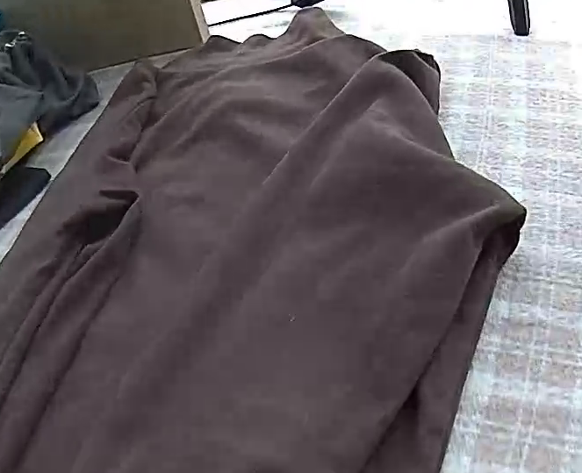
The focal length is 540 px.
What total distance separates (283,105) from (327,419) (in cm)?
22.8

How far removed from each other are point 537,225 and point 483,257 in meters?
0.049

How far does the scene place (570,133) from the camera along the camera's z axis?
32.1 cm

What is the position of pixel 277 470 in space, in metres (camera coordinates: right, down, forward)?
(-0.005, 0.094, 0.203)

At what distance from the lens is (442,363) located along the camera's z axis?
223mm

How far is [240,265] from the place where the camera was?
0.924 ft

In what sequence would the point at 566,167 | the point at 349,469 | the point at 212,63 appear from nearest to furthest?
the point at 349,469
the point at 566,167
the point at 212,63

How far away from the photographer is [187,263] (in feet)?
0.980

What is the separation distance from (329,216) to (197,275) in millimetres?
76

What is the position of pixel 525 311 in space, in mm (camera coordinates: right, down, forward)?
(113, 31, 242)

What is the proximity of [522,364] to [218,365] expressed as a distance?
0.465ft

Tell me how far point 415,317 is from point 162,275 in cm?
14.3

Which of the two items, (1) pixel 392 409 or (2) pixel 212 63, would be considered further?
(2) pixel 212 63

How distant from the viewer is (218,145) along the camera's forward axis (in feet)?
1.210

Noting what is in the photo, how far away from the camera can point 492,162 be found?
12.55 inches

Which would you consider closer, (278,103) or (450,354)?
(450,354)

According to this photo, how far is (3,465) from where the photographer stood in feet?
0.794

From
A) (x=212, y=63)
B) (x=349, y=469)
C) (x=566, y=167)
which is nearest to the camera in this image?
(x=349, y=469)

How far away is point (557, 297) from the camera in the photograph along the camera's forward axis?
9.53 inches

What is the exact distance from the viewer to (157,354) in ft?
0.835

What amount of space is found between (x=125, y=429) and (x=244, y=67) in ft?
0.985

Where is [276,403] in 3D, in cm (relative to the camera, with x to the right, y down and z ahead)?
(-0.6, 7.2, 22.6)
